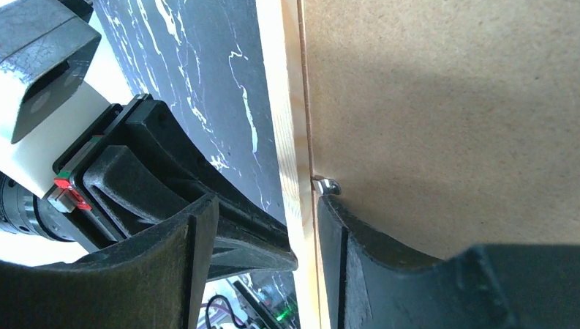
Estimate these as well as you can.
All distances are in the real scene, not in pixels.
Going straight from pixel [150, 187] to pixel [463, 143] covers 13 cm.
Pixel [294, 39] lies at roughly 12 cm from the camera.
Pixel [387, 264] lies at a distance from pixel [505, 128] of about 4 cm.
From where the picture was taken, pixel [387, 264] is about 7 cm away.
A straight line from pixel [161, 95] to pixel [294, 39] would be 26 cm long.
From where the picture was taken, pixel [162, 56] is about 28 cm away.
